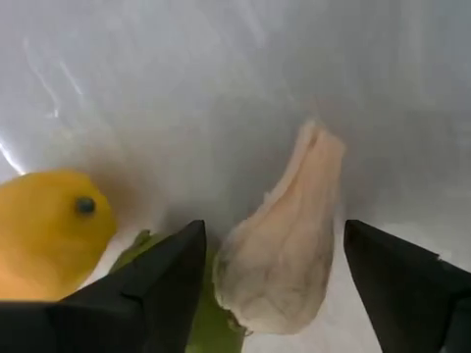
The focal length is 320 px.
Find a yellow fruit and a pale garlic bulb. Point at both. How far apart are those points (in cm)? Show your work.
Yellow fruit: at (26, 239), depth ~ 9.7 cm
Pale garlic bulb: at (274, 256), depth ~ 9.3 cm
Offset in the image plane ~ 7.6 cm
Depth offset = 9.7 - 9.3 = 0.4 cm
Straight-line distance = sqrt(offset in the image plane**2 + depth offset**2) = sqrt(7.6**2 + 0.4**2) = 7.6 cm
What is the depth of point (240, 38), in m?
0.097
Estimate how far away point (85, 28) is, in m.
0.107
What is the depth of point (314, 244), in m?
0.095
